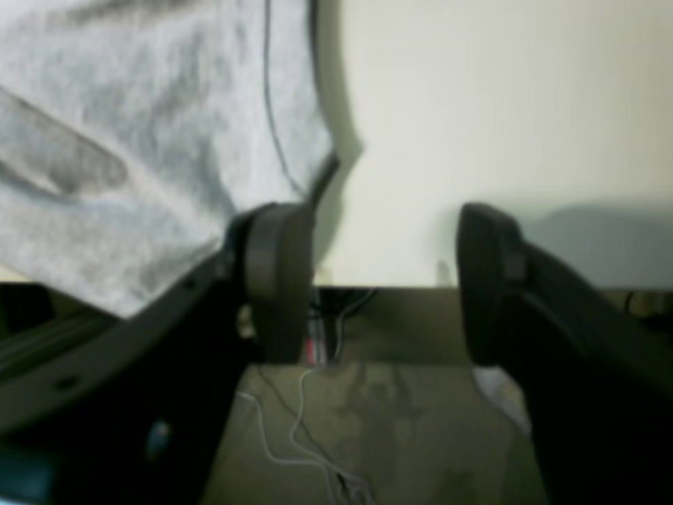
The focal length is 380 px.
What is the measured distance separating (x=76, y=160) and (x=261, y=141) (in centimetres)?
9.3

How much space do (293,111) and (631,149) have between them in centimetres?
13.1

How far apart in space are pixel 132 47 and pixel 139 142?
3.9 centimetres

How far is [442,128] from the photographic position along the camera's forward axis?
5.86 inches

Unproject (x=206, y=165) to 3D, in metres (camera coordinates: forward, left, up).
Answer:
(0.180, 0.057, 0.039)

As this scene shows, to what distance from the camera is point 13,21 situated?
184 millimetres

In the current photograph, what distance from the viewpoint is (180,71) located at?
0.563 feet

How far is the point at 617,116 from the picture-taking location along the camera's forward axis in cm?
13.0

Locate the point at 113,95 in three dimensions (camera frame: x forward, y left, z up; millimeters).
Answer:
(178, 96, 68)

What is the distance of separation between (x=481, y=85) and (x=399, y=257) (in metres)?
0.077

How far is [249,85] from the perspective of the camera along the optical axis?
16.6 cm

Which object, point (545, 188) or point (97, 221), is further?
point (97, 221)

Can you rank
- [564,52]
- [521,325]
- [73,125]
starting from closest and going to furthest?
[521,325], [564,52], [73,125]

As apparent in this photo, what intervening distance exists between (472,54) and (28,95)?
7.66 inches

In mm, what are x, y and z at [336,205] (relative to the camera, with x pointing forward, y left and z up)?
(170, -1, 20)

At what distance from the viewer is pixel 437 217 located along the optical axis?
159 millimetres

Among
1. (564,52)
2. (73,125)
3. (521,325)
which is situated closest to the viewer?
(521,325)

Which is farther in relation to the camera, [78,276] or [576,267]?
[78,276]

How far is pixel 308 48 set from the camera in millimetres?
153

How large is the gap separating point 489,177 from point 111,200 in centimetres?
17.6

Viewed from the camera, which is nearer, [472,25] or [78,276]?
[472,25]

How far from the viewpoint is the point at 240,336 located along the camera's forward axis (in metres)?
0.089

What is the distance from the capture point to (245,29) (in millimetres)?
159
